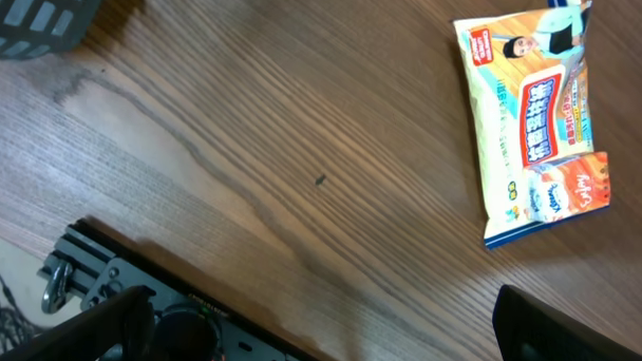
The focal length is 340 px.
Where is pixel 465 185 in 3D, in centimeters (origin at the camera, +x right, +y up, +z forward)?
(15.1, -0.5, 35.8)

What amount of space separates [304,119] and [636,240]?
40.3 centimetres

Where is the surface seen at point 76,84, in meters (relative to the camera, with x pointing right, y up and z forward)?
(-0.222, 0.087, 0.312)

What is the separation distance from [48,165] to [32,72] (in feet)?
0.276

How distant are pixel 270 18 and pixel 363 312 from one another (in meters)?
0.316

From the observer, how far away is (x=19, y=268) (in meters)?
0.341

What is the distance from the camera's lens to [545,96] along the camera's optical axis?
31.1cm

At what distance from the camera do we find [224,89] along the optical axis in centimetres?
32.2

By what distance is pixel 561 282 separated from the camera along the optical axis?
390mm

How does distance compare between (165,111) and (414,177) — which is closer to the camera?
(165,111)

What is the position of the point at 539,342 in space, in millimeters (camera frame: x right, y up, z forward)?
(48, -36, 74)

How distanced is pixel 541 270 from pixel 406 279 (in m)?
0.158

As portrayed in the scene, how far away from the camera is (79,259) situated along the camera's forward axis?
32.3cm

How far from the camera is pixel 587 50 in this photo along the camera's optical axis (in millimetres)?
341

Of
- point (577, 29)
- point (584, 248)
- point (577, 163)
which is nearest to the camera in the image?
point (577, 29)

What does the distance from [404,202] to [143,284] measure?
0.886 feet

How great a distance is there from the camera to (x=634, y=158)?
14.44 inches

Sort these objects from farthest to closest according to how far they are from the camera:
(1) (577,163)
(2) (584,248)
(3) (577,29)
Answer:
(2) (584,248) > (1) (577,163) > (3) (577,29)

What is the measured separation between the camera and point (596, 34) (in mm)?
338

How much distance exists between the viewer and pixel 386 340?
38.7 cm

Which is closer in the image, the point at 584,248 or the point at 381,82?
the point at 381,82

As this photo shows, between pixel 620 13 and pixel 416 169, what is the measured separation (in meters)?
0.253
